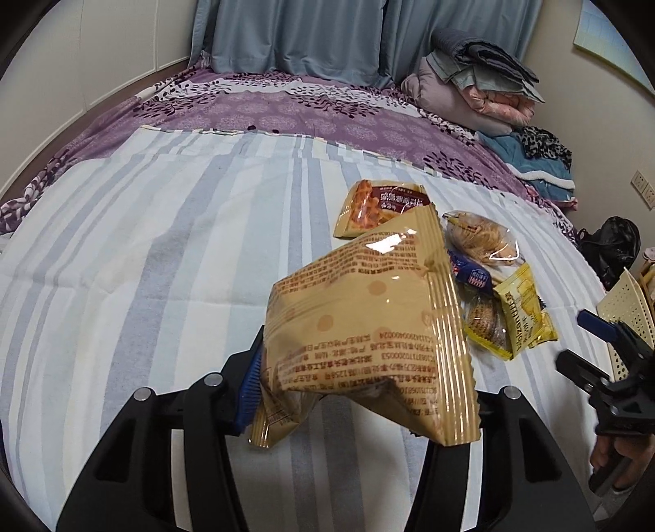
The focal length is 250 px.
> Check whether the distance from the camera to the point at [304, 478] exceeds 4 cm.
Yes.
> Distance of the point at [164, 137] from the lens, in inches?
~17.0 in.
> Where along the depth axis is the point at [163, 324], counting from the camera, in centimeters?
~14.5 cm.
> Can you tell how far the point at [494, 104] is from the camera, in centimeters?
~82.0 cm.
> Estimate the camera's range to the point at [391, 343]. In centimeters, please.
~6.4 cm.
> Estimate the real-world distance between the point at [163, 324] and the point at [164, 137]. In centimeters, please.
~51.1 cm.
